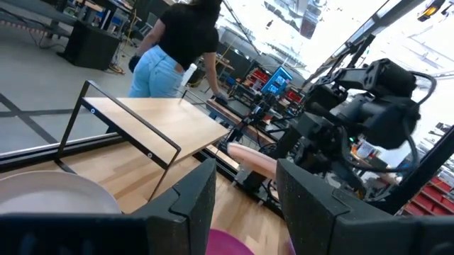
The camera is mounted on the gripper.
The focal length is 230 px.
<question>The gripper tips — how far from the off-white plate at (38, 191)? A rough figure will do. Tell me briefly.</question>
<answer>Around 41 centimetres, I'd say.</answer>
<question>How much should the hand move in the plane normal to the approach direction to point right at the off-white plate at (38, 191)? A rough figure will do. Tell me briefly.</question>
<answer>It's 32 centimetres to the left and 16 centimetres down.</answer>
